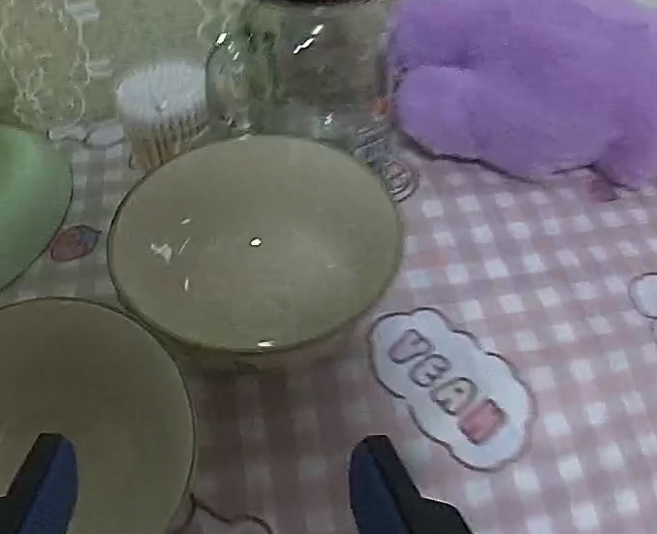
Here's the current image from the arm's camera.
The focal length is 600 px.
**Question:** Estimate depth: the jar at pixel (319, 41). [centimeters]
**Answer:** 27.9 cm

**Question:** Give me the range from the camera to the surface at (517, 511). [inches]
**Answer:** 9.4 in

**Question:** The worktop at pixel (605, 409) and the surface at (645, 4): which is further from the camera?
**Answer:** the surface at (645, 4)

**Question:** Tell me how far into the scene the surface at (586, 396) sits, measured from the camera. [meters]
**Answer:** 0.275 m

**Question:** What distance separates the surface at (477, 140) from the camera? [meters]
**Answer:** 0.350 m

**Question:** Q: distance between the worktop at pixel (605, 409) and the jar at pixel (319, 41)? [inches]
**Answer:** 9.0 in

